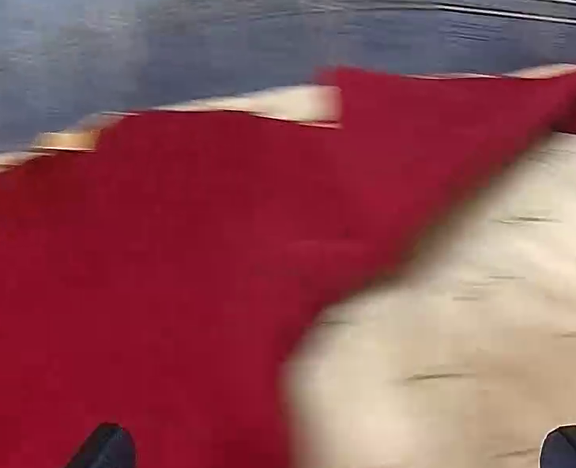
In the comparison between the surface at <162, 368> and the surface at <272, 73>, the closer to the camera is the surface at <162, 368>.
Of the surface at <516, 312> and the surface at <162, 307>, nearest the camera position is the surface at <516, 312>.
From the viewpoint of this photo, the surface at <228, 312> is twenty-two centimetres away.
